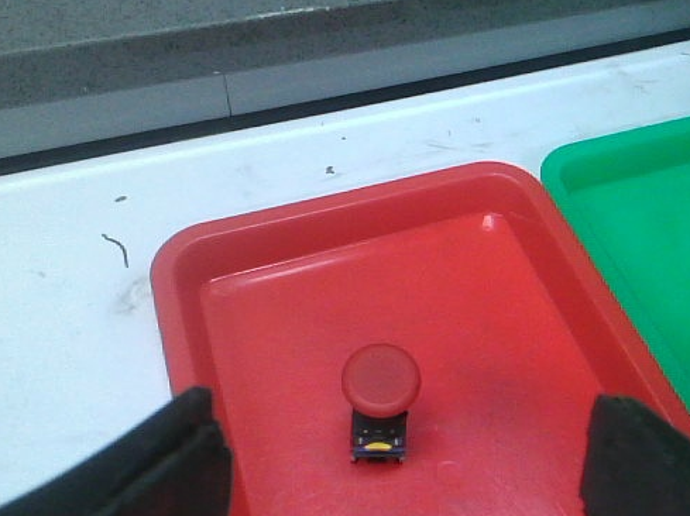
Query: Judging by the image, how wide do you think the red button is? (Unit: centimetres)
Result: 3.7 cm
